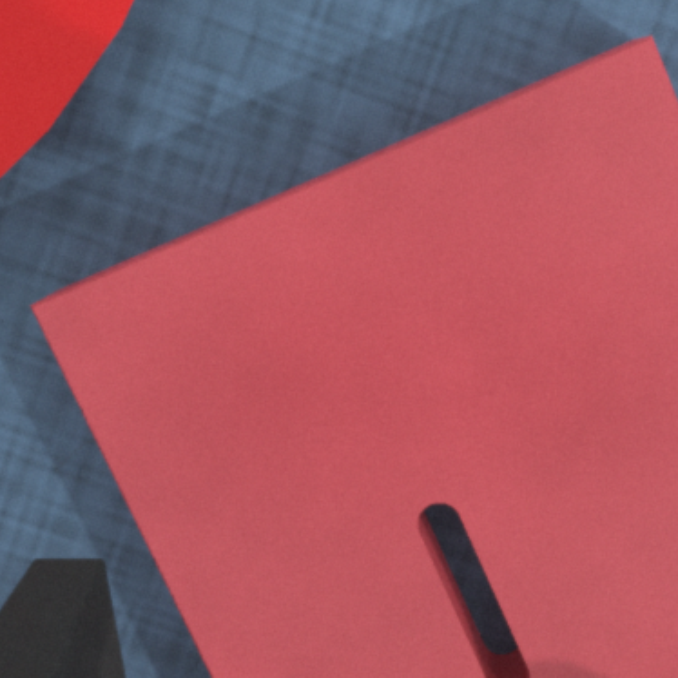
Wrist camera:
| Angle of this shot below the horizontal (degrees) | 77 |
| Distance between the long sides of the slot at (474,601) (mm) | 8 |
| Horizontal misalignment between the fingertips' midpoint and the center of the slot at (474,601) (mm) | 31 |
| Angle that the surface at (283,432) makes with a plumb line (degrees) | 90 |
